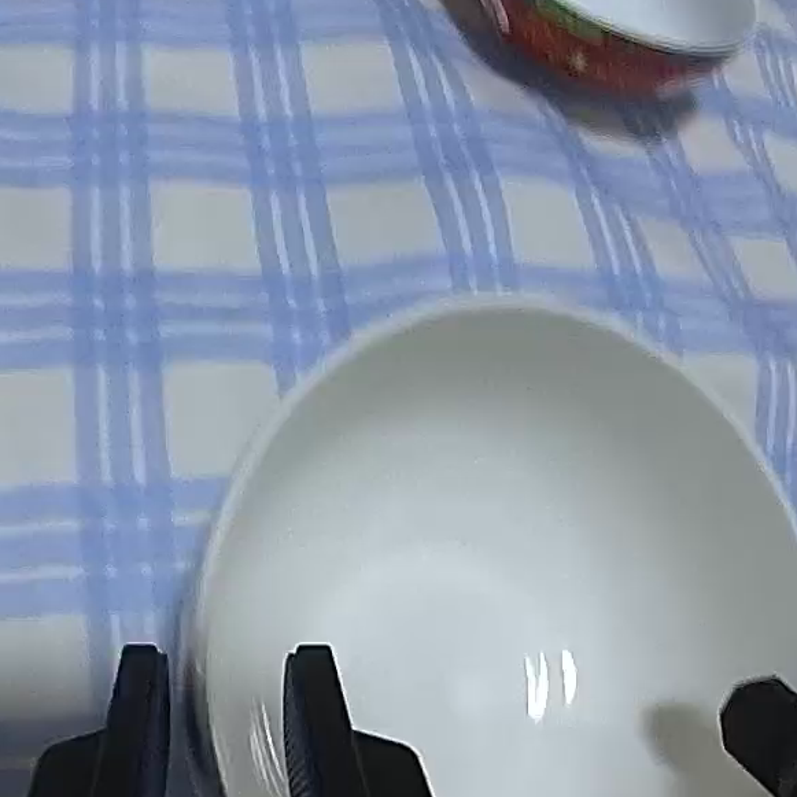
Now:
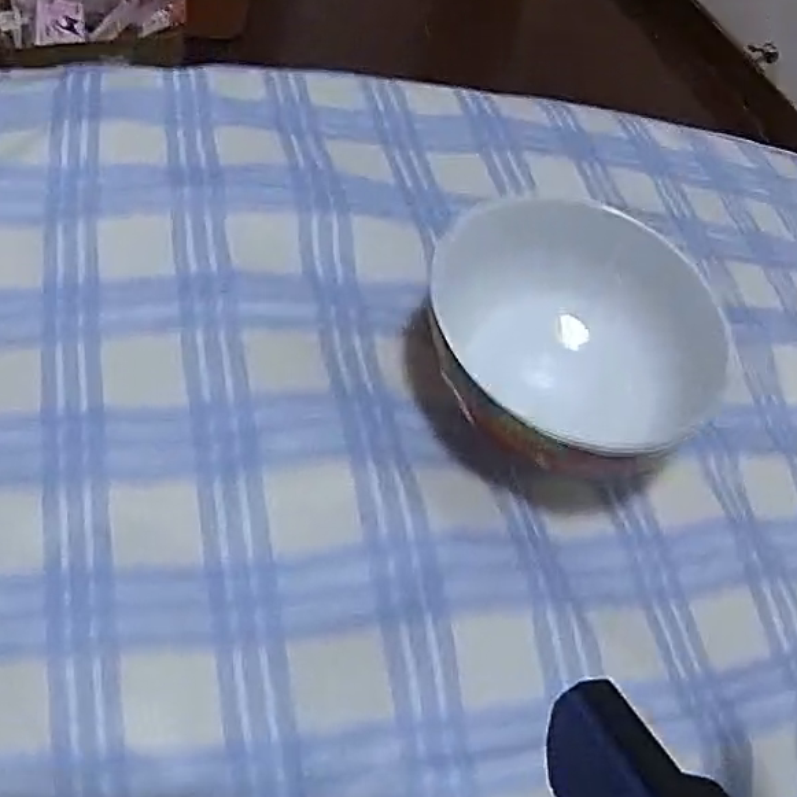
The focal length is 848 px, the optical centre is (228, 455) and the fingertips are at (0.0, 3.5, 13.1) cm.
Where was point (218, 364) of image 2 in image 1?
out of view
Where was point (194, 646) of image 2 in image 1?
[229, 182]
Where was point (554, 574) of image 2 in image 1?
[595, 172]
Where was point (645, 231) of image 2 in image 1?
out of view
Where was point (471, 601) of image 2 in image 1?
[516, 166]
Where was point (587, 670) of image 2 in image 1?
[636, 257]
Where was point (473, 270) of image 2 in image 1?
out of view
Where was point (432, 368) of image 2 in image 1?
out of view
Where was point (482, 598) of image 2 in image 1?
[526, 166]
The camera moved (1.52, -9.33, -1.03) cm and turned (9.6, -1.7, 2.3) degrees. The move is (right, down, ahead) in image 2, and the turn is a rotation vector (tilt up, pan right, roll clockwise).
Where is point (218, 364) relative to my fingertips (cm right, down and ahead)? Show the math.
Same point in image 1: out of view, so can't triangulate
Estimated depth ~ 29.3 cm
Right of the camera = (x - centre x) * depth / focal length = (218 - 228) * 29.3 / 848 = -0.3 cm
Down from the camera = (y - centre y) * depth / focal length = (364 - 455) * 29.3 / 848 = -3.1 cm
Offset = (right, down, depth) - fingertips = (-0.3, -3.1, 29.3) - (0.0, 3.5, 13.1) = (-0.3, -6.6, 16.2) cm
Between the fingers? no
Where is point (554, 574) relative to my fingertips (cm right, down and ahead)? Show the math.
Same point in image 1: (595, 172)
Lens distortion: too large to triangulate
Estimated depth ~ 26.3 cm
Right of the camera ~ 10.8 cm
Down from the camera ~ 3.9 cm
Offset = (right, down, depth) - fingertips = (10.8, 3.9, 26.3) - (0.0, 3.5, 13.1) = (10.8, 0.4, 13.2) cm
Between the fingers? no
